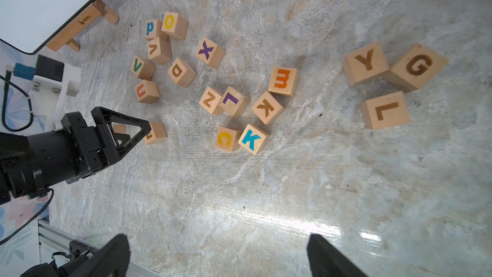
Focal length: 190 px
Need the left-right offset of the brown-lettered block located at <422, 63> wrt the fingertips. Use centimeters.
Estimate: 18.7 cm to the right.
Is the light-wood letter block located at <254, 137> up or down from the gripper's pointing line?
You'd move down.
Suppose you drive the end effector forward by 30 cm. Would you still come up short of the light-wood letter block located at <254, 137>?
no
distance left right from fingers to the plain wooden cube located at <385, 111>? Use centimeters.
Around 16.4 cm to the right.
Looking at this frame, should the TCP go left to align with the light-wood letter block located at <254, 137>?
no
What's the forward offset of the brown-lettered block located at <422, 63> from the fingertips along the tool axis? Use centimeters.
It's 12.5 cm.
